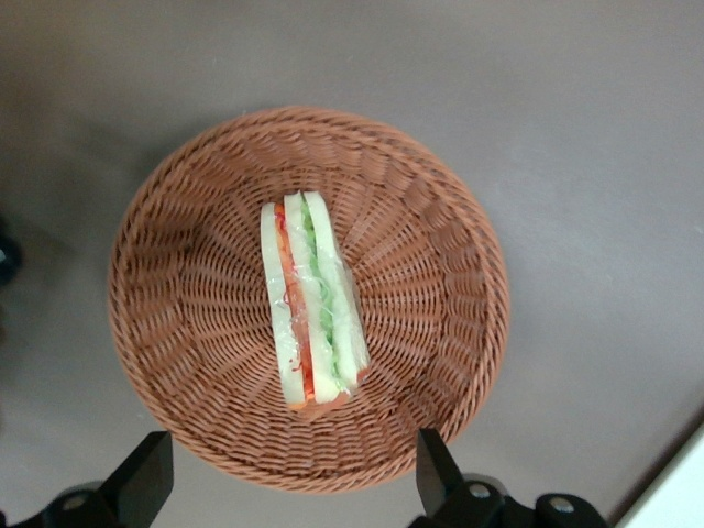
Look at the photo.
[request] How far into the scene is point (118,119), counting from the camera?
[reply] 33.5 centimetres
[request] Compute the depth difference, point (143,91) minus the sandwich near (314,300).
[reply] 6.5 centimetres
[request] Can you tell if point (597,45) is more than 10 centimetres away from the camera? True or false?
[reply] true
[request] distance camera point (254,384)
[reply] 36.6 centimetres
[request] Need depth of point (216,472) from the camera.
[reply] 40.3 centimetres
[request] depth of point (260,311)
[reply] 35.0 centimetres
[request] depth from camera for point (167,162)
[reply] 28.6 centimetres
